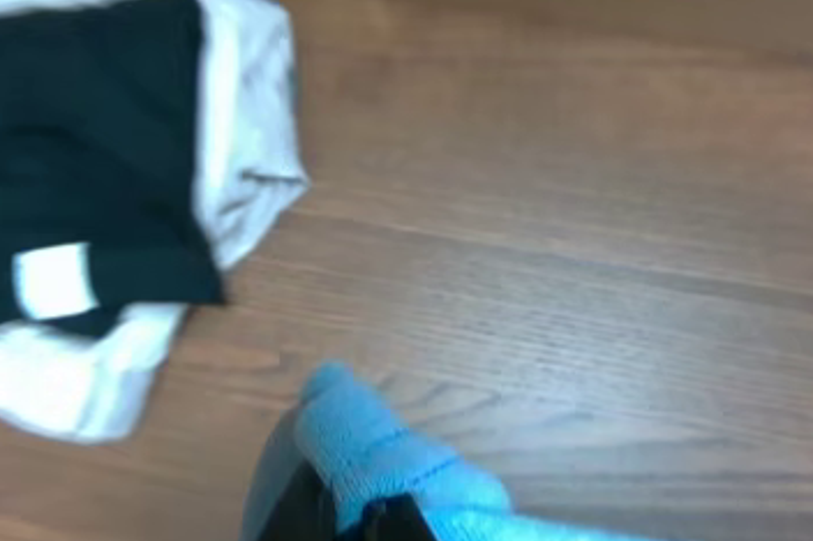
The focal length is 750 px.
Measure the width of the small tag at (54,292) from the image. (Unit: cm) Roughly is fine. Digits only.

4

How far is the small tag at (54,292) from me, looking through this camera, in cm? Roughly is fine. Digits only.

35

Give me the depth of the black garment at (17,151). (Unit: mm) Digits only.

360

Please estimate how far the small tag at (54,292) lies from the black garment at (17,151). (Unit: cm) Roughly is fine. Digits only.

7

